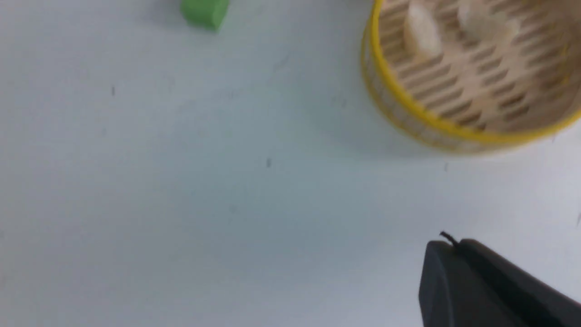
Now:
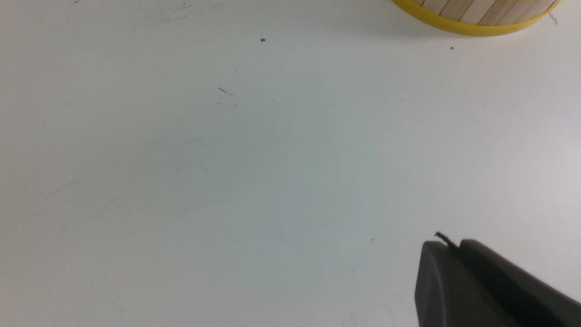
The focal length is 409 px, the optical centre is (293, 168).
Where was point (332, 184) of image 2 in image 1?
[331, 304]
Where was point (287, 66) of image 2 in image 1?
[294, 191]
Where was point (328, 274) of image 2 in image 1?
out of view
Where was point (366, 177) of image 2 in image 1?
[362, 298]
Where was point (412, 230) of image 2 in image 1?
out of view
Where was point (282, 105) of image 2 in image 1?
[289, 229]
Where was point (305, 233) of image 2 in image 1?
out of view
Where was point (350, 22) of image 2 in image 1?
[353, 145]
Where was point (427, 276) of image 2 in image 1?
on the gripper
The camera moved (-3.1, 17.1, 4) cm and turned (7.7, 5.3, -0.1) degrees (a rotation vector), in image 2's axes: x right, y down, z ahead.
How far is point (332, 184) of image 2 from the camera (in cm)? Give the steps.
Match in image 1: (331, 304)
Lens distortion: small
With the camera's turn undone = (331, 304) rotated by (-7.7, -5.3, 0.1) degrees = (294, 368)
Parallax in y = 368 − 184 = 184 px
Pixels from centre = 368 − 168 = 200 px
Depth = (focal length × move down − pixels from centre × move ahead) ÷ parallax = (409 × 17.1 − 200 × 4) ÷ 184 = (6993.9 − 800) ÷ 184 = 6193.9 ÷ 184 = 33.7 cm
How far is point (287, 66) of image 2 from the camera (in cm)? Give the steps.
Match in image 1: (294, 191)
Lens distortion: small
With the camera's turn undone = (294, 191) rotated by (-7.7, -5.3, 0.1) degrees = (256, 247)
Parallax in y = 247 − 66 = 181 px
Pixels from centre = 247 − 168 = 79 px
Depth = (focal length × move down − pixels from centre × move ahead) ÷ parallax = (409 × 17.1 − 79 × 4) ÷ 181 = (6993.9 − 316) ÷ 181 = 6677.9 ÷ 181 = 36.9 cm
